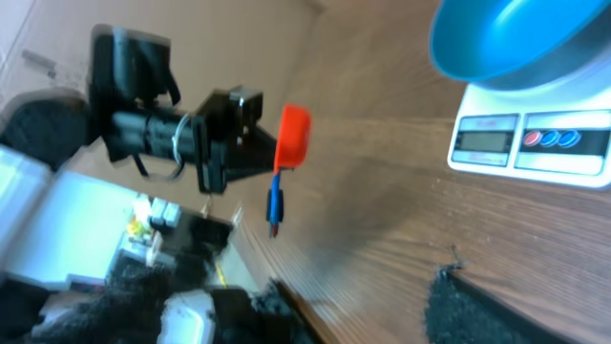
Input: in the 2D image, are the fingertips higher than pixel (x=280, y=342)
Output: Yes
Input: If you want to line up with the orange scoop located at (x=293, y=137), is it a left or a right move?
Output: Left
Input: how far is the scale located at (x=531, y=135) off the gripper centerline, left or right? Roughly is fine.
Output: Right by 22 centimeters
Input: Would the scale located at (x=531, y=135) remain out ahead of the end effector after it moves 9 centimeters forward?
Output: Yes
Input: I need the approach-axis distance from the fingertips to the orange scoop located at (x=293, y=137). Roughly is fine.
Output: 21 centimeters
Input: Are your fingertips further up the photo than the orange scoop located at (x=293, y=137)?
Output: No
